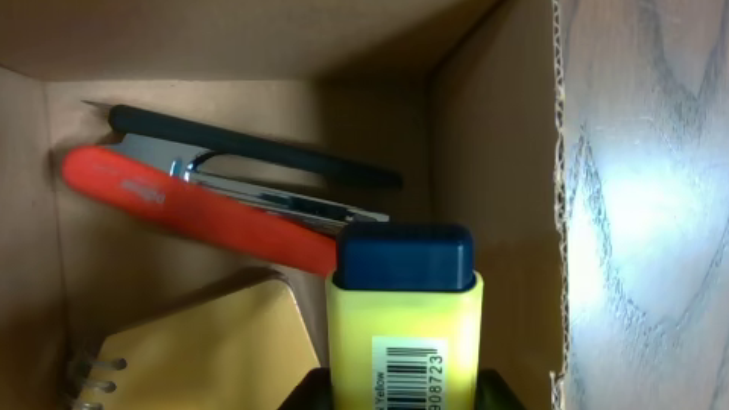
**Question:** The yellow notepad at (x=199, y=391) is how far from the camera? In inches, please. Digits only.
**Answer:** 6.4

**Question:** In terms of depth, which comes first from the camera: the container wall at (x=494, y=176) or the yellow highlighter at (x=406, y=343)?
**Answer:** yellow highlighter

**Question:** Of the two, the spot at (x=50, y=230) and the spot at (x=442, y=391), which one is farther back?
**Answer:** spot at (x=50, y=230)

